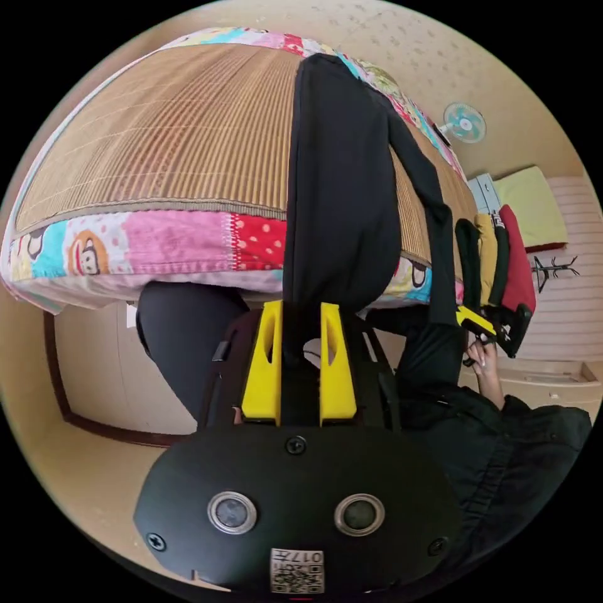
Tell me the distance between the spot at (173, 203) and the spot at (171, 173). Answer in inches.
Approx. 1.9 in
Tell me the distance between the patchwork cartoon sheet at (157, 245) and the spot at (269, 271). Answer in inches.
Approx. 6.1 in
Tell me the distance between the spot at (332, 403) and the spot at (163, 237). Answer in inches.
Approx. 9.7 in
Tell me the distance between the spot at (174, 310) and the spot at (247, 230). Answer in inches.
Approx. 5.4 in
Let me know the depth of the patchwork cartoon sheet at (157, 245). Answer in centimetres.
Approx. 16.6 cm
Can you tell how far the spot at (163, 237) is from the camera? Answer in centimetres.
Approx. 16.7 cm
